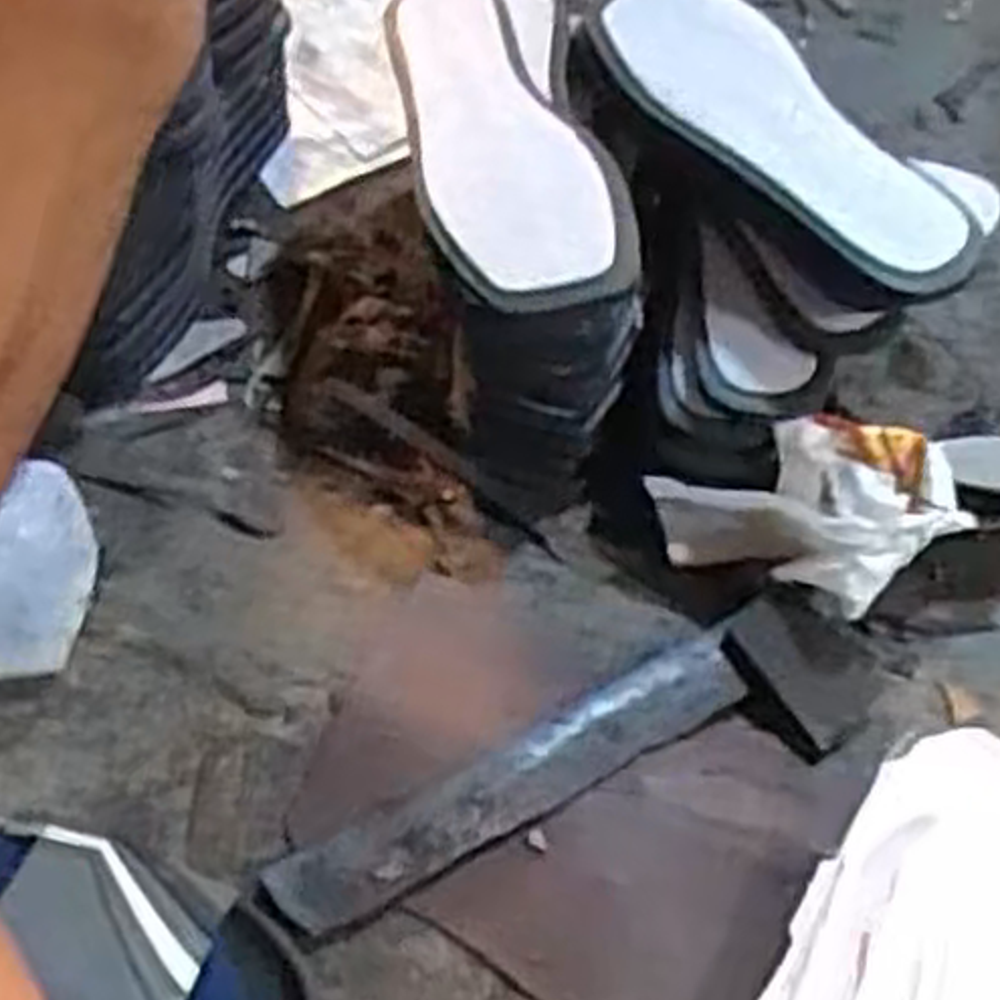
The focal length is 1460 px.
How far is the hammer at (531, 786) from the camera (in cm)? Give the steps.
Opposite edges: (302, 936), (858, 640)
Actual span across the view ≈ 27.7 cm
Span in the image = √((858 − 302)² + (936 − 640)²) = 630 px
Depth = focal length × actual span / span in the image = 1460 × 27.7 / 630 = 64.2 cm
